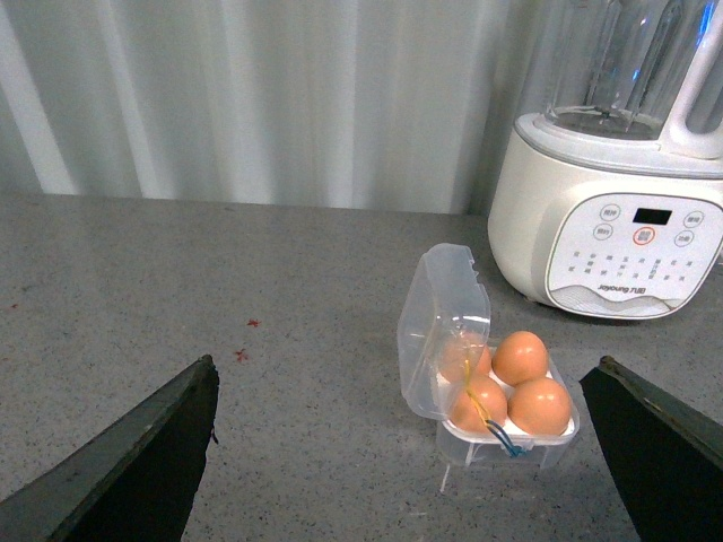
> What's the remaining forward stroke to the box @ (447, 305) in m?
It's 0.141 m.
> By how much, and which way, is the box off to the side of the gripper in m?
Estimate: 0.042 m right.
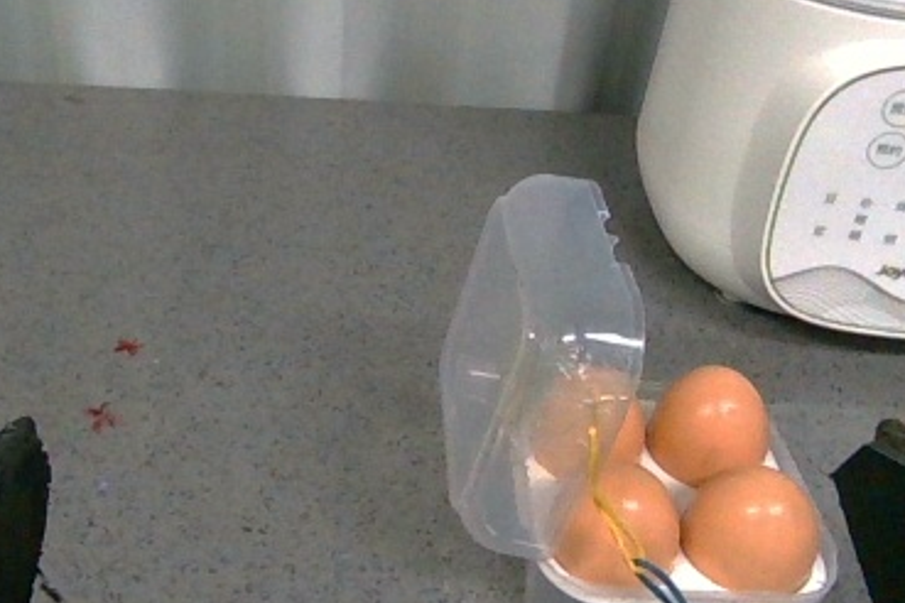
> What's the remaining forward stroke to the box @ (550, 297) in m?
It's 0.145 m.
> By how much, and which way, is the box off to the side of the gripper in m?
Estimate: 0.043 m right.
